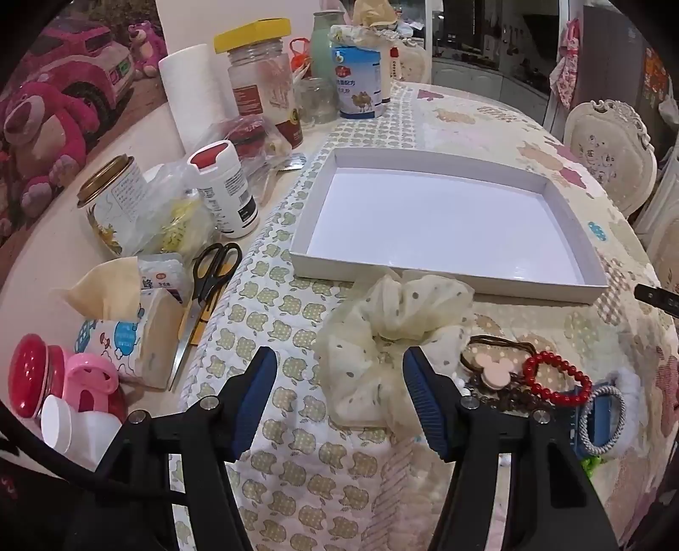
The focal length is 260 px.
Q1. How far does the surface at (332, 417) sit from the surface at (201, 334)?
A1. Looks like 14.4 cm.

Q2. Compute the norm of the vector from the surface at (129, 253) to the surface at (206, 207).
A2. Approximately 10.1 cm.

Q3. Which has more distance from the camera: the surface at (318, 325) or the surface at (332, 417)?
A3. The surface at (318, 325) is the farther one.

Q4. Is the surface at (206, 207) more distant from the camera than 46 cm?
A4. no

